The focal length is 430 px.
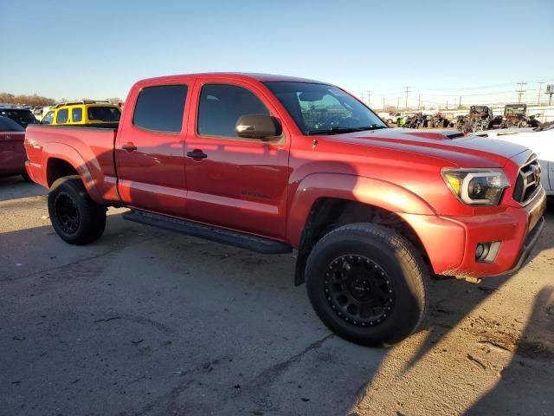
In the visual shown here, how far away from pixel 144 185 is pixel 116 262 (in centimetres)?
98

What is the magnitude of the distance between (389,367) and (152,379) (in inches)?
58.5

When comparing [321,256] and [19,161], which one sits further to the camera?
[19,161]

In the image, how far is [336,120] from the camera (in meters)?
3.74

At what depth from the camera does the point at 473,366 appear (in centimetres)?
276

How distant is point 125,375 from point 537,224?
123 inches

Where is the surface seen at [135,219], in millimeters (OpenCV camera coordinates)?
(-1453, 120, 4434)

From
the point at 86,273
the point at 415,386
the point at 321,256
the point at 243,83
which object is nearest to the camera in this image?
the point at 415,386

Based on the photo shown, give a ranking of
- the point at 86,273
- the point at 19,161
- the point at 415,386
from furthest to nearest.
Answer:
the point at 19,161
the point at 86,273
the point at 415,386

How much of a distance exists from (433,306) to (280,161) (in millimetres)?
1766

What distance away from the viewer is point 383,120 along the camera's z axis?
14.3ft

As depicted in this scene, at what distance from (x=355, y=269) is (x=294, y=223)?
0.60 m

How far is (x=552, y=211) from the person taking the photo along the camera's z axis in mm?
6508

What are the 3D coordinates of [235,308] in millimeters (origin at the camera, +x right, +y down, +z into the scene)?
(-343, 840, 3598)

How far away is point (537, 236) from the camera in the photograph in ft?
10.5

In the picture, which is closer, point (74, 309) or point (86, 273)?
point (74, 309)

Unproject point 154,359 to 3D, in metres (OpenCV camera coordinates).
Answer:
(-0.81, 0.99, 2.84)

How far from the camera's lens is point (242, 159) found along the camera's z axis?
11.4 feet

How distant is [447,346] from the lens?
3.00m

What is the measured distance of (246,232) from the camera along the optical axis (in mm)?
3695

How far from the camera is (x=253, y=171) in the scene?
344 cm

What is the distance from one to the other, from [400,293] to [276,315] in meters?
1.13

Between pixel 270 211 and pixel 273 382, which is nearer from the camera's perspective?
pixel 273 382
